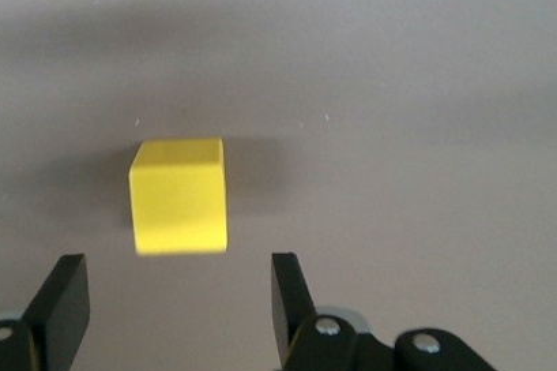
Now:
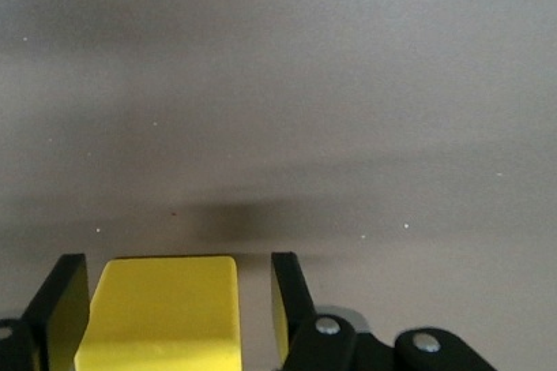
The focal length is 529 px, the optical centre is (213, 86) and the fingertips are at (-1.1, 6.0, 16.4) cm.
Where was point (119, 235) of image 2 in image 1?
[150, 126]
